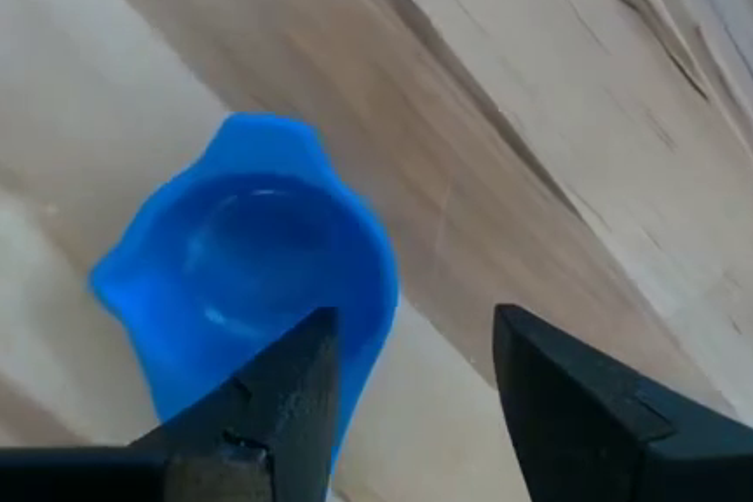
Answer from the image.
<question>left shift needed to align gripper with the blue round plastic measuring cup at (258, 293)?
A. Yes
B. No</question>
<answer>A</answer>
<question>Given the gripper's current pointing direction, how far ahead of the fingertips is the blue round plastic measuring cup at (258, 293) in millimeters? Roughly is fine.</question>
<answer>16 millimeters.</answer>
